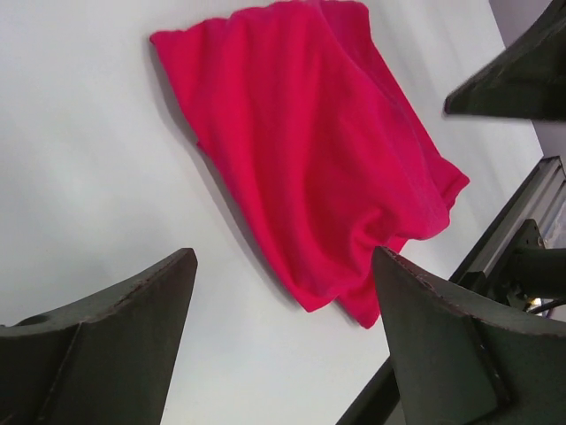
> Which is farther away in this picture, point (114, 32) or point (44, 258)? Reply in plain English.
Between point (44, 258) and point (114, 32), the one that lies farther from the camera is point (114, 32).
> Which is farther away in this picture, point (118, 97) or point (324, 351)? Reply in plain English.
Between point (324, 351) and point (118, 97), the one that lies farther from the camera is point (324, 351).
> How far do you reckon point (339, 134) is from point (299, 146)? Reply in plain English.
In the real scene, point (339, 134) and point (299, 146) are separated by 1.1 in, point to point.
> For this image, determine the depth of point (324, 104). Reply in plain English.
From the viewpoint of this photo, point (324, 104) is 9.1 in away.
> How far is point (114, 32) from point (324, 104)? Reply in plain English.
The direct distance between point (114, 32) and point (324, 104) works out to 5.4 in.
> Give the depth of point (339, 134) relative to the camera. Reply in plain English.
From the viewpoint of this photo, point (339, 134) is 8.9 in away.
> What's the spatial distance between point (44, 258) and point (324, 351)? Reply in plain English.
The estimated distance from point (324, 351) to point (44, 258) is 7.6 in.
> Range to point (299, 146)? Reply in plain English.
Point (299, 146) appears at a camera distance of 8.9 in.
